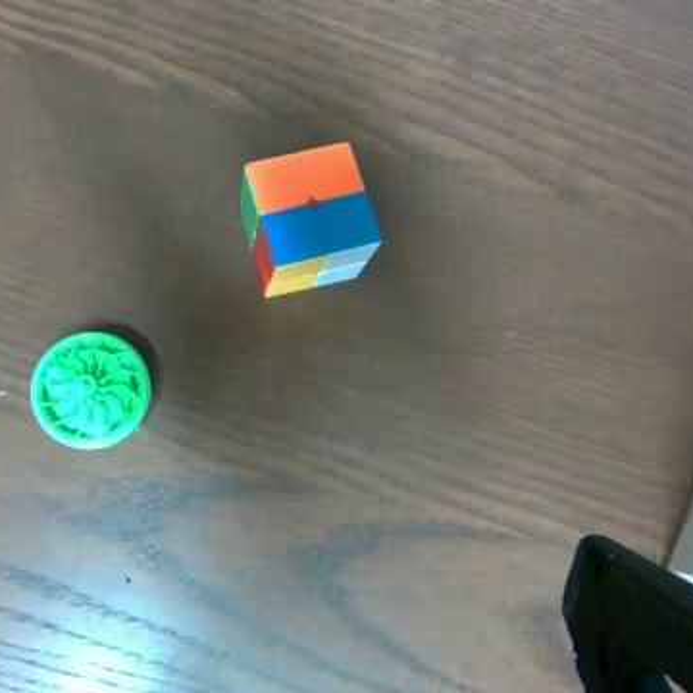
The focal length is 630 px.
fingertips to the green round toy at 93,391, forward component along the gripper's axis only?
16.5 cm
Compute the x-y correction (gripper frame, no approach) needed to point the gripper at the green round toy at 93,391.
7.3 cm to the left, then 6.5 cm down
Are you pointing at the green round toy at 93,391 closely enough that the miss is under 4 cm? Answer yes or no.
No
